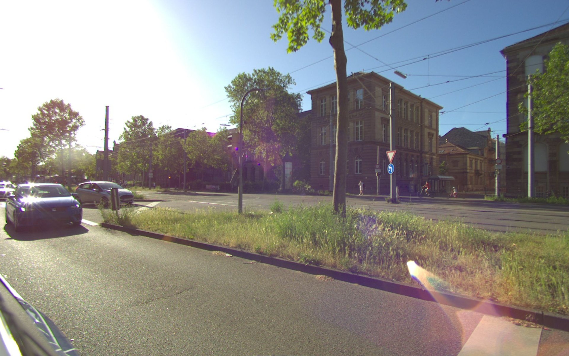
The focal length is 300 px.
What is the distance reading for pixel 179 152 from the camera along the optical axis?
60.6 meters

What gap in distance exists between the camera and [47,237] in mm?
7708

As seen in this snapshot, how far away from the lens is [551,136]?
28251 mm

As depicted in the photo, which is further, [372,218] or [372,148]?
[372,148]

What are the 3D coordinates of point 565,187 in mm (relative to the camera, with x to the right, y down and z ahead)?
(26704, 902, 27667)

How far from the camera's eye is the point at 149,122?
4962 centimetres

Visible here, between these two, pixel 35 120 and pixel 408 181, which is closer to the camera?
pixel 35 120

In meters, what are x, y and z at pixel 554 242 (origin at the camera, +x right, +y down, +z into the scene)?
(5.04, 1.17, 5.43)

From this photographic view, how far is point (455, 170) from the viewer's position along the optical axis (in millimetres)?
73372

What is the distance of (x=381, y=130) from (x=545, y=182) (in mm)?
19545

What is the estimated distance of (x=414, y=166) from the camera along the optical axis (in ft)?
154

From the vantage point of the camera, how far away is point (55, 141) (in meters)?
36.5

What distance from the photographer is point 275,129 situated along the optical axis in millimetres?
41004

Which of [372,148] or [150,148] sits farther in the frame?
[150,148]

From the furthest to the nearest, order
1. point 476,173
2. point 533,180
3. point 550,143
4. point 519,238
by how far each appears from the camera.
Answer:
point 476,173, point 550,143, point 533,180, point 519,238

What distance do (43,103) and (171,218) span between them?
38.6 meters

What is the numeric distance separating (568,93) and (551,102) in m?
2.36

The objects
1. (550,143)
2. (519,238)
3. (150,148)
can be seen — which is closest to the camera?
(519,238)

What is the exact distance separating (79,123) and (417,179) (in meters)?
52.7

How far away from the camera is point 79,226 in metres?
9.82

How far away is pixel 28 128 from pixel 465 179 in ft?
276

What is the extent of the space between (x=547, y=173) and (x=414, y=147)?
2373 cm

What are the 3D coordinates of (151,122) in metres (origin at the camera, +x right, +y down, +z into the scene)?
(-21.71, -8.94, 50.05)
